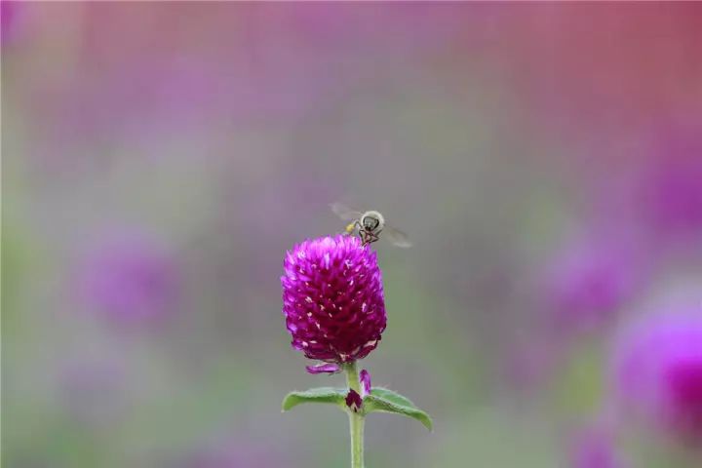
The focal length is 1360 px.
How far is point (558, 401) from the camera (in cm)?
42.3
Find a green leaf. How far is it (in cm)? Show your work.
Pixel: (394, 406)
Opposite edges: (366, 396), (431, 420)
Size in the image = √((431 − 366)² + (420 − 396)²) = 69 px
Real size ≈ 1.3 cm
Depth = focal length × real size / size in the image = 1360 × 1.3 / 69 = 25.6 cm
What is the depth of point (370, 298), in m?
0.275
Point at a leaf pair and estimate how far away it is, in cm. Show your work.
Pixel: (369, 403)
Opposite edges: (287, 395), (427, 414)
Size in the image = √((427 − 287)² + (414 − 395)²) = 141 px
Real size ≈ 2.8 cm
Depth = focal length × real size / size in the image = 1360 × 2.8 / 141 = 27.0 cm
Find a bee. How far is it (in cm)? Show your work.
Pixel: (370, 225)
Opposite edges: (331, 209), (410, 245)
Size in the image = √((410 − 331)² + (245 − 209)²) = 87 px
Real size ≈ 2.1 cm
Depth = focal length × real size / size in the image = 1360 × 2.1 / 87 = 32.8 cm
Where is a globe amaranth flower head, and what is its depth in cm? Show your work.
Pixel: (333, 300)
Opposite edges: (328, 237), (337, 370)
Size in the image = √((337 − 328)² + (370 − 237)²) = 133 px
Real size ≈ 2.7 cm
Depth = focal length × real size / size in the image = 1360 × 2.7 / 133 = 27.6 cm
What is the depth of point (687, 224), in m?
0.435
